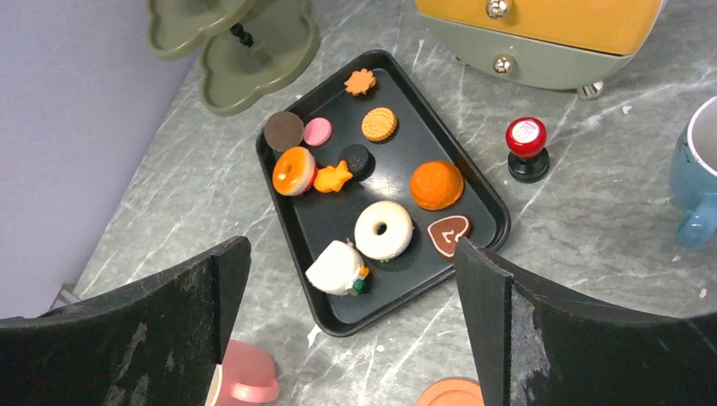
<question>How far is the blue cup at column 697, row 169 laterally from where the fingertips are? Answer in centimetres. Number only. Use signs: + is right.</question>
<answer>+23.9</answer>
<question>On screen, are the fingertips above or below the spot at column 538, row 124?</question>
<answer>below</answer>
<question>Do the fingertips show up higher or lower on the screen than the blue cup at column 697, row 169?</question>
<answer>lower</answer>
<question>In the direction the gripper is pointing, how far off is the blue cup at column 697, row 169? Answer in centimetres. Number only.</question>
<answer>10.0</answer>
